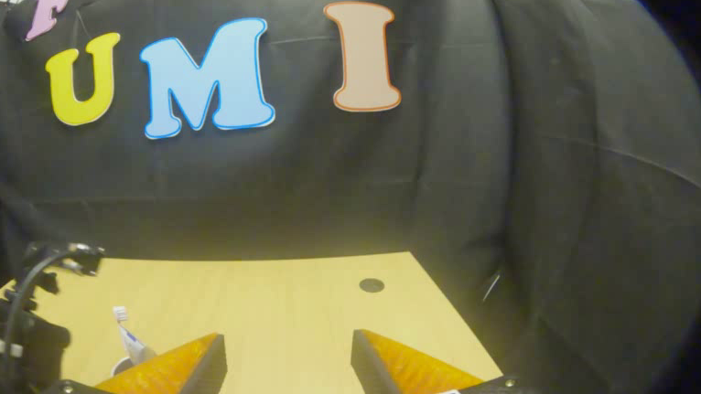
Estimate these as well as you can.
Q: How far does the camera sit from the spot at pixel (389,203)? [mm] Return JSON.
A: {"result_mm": 707}
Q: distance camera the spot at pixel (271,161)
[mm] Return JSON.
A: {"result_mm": 647}
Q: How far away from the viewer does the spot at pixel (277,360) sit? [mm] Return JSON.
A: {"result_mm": 342}
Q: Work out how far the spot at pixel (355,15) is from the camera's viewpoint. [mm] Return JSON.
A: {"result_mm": 554}
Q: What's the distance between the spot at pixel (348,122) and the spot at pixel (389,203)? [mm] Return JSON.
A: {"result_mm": 237}
